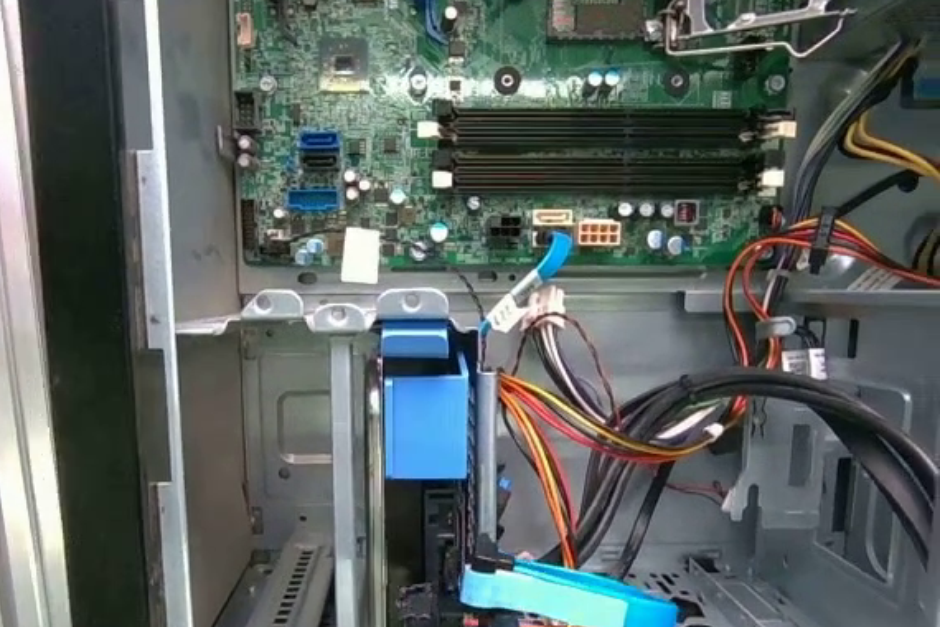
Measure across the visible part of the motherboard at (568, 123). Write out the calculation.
Actual size ≈ 23.9 cm
Edge pixels: (233, 123), (787, 123)
Size in the image = 787 − 233 = 554 px
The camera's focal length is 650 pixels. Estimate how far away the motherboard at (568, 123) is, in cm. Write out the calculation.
Distance from the camera = focal length × actual size / size in the image = 650 × 23.9 / 554 = 28.0 cm
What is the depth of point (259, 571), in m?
0.319
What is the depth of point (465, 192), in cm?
29.2
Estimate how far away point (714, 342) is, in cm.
31.8
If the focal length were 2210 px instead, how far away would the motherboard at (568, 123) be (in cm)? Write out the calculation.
Distance from the camera = focal length × actual size / size in the image = 2210 × 23.9 / 554 = 95.3 cm
